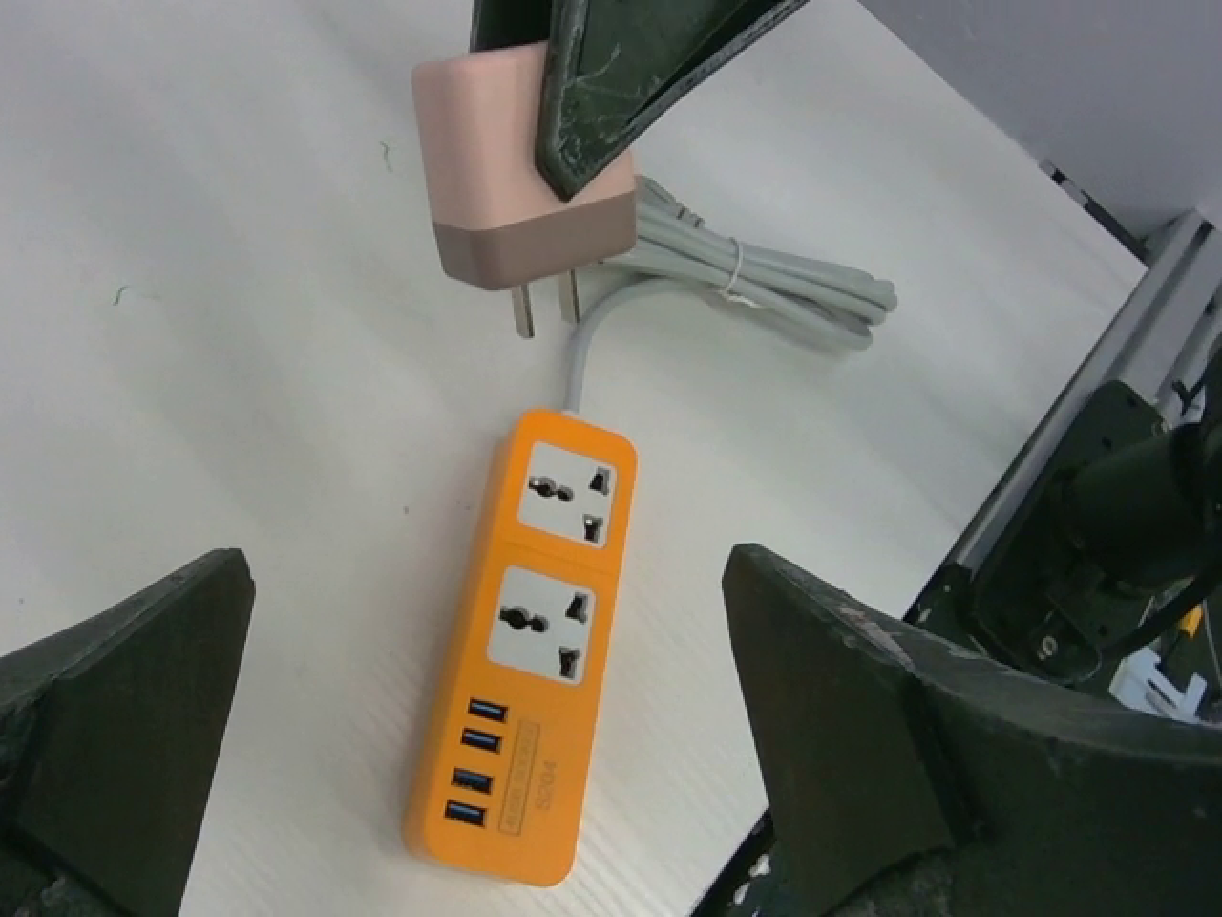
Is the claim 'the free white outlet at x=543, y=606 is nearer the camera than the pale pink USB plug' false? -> yes
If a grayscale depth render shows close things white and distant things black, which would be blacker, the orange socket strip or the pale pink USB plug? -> the orange socket strip
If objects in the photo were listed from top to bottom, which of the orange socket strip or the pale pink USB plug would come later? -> the orange socket strip
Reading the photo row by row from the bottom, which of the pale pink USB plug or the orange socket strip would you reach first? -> the orange socket strip
